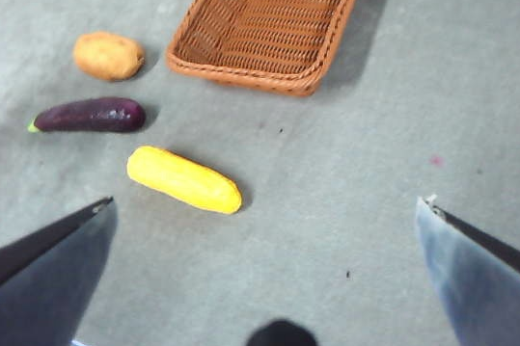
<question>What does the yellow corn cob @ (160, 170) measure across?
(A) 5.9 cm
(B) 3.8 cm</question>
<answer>(B) 3.8 cm</answer>
